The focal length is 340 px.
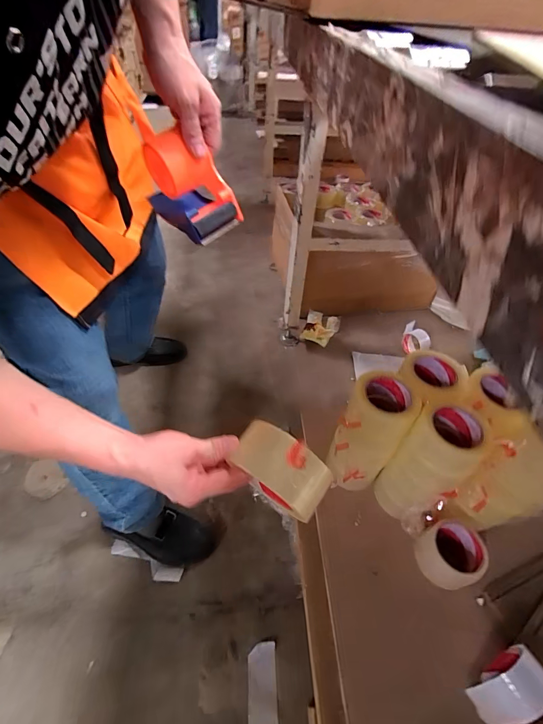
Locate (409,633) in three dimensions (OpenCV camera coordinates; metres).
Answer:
(0.230, 0.454, 0.575)

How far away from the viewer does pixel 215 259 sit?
4.797 feet

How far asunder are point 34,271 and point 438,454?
1.973 ft

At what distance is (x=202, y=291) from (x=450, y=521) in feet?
3.59

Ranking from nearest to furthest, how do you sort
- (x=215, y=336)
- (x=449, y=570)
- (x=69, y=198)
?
1. (x=69, y=198)
2. (x=449, y=570)
3. (x=215, y=336)

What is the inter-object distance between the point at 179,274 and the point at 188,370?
1.553 ft

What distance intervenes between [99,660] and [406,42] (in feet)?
3.88

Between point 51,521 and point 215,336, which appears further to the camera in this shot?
point 215,336

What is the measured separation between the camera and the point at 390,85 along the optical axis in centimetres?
33.2

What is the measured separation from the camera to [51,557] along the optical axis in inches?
28.88

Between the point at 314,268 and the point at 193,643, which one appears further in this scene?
the point at 314,268

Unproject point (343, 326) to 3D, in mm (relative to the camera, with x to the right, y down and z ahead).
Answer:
(246, -124, 1181)

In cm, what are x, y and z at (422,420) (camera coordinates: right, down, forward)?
(24.5, 9.6, 55.9)

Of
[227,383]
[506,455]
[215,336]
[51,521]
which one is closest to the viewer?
[506,455]

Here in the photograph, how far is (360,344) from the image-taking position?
1183mm

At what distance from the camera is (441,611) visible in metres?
0.59

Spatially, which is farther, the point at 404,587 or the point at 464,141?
the point at 404,587

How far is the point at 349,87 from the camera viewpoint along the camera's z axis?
0.45m

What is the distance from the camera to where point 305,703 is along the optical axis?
60.6 centimetres

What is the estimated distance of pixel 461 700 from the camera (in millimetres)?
517

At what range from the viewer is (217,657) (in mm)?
638

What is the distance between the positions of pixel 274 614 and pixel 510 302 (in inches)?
28.82

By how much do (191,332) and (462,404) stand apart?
885 mm
